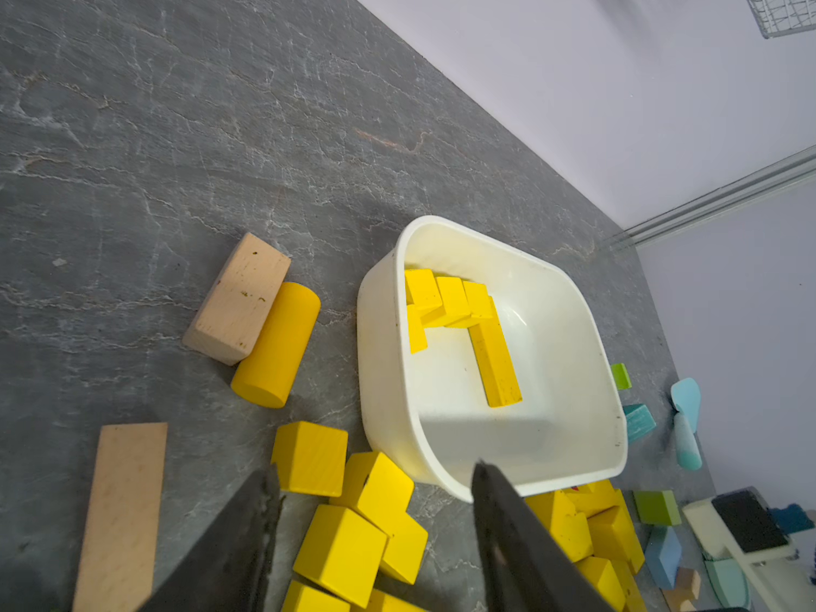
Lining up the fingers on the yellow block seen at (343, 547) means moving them 12 mm to the left and 97 mm down.
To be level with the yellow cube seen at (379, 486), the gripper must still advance 67 mm.
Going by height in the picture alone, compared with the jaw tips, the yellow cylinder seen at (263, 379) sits higher.
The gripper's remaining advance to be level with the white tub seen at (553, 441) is 180 mm.
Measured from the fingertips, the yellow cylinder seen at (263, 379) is 102 mm away.
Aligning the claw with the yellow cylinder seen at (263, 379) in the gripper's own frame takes 52 mm to the left and 36 mm down.
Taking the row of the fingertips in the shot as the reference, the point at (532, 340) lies above it.
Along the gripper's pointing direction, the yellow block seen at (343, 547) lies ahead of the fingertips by 40 mm.
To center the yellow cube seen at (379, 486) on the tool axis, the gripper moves 7 mm to the right and 93 mm down.
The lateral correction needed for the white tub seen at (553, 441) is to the right.
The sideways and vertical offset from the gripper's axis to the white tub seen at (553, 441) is 174 mm to the right and 192 mm down.
